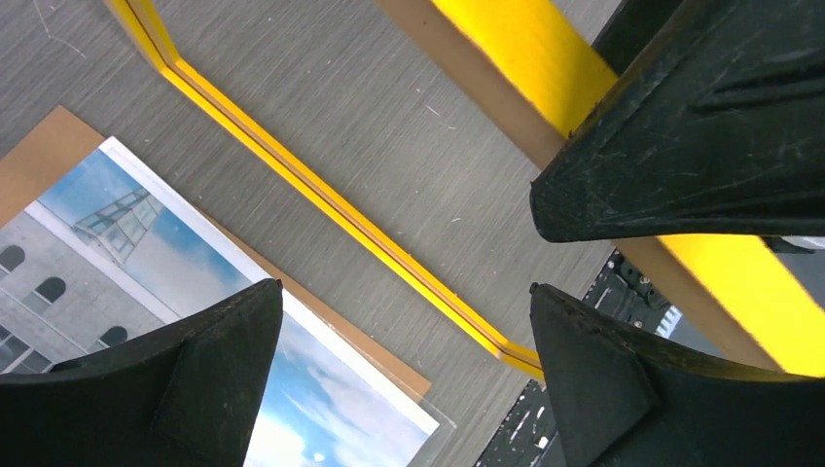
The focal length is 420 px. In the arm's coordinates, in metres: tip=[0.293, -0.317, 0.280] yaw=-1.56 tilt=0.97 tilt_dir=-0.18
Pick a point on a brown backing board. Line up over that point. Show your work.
Brown backing board: at (61, 140)
Spot straight below the gripper: (332, 274)
Offset right in the image ~ -0.218 m
Offset up in the image ~ 0.106 m
Image right, in the arm's axes = (cos(yaw), sin(yaw)) = (cos(-1.56), sin(-1.56)) = (0.011, -1.000)
Image up, in the arm's axes = (-sin(yaw), cos(yaw)) = (1.000, 0.011)
Move = offset right * image right + offset up * image up = -0.218 * (0.011, -1.000) + 0.106 * (1.000, 0.011) = (0.104, 0.219) m
New position = tip + move = (0.293, -0.317) + (0.104, 0.219) = (0.397, -0.098) m
Distance to move = sqrt(0.104**2 + 0.219**2) = 0.242 m
Lined up before moving (within 0.02 m)? 0.242 >= 0.02, so no
